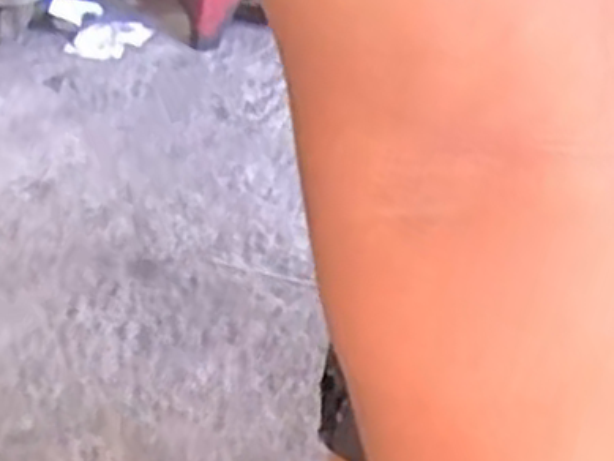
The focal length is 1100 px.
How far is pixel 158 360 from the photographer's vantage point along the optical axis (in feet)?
4.13

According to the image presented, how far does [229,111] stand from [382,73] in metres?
1.49

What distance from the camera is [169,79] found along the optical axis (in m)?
1.75

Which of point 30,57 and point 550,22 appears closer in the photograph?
point 550,22

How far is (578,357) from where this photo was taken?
25.0 centimetres

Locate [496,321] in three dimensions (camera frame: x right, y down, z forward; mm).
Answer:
(43, 21, 251)

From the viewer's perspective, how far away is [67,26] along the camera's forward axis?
5.984 ft

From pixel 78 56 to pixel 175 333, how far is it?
2.209 feet

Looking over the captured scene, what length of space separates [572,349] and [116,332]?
1.09 metres

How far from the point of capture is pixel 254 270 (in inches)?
54.76

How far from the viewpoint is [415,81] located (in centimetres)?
23.9

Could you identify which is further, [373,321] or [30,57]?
[30,57]

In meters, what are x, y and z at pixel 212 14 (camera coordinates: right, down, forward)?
(-0.154, -0.351, 1.789)

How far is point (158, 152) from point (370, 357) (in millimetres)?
1354

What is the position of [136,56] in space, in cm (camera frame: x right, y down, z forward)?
(-27.9, -28.5, 180.2)

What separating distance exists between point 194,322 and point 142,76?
1.932 ft

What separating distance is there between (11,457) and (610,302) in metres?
1.01

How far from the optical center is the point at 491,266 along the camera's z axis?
0.25 metres

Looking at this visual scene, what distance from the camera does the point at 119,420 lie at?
46.82 inches

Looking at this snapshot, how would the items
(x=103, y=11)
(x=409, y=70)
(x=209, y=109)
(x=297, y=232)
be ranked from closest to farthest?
(x=409, y=70), (x=297, y=232), (x=209, y=109), (x=103, y=11)

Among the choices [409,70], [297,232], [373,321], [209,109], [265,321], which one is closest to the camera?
[409,70]

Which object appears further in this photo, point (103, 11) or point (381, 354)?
point (103, 11)

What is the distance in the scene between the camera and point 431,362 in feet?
0.83
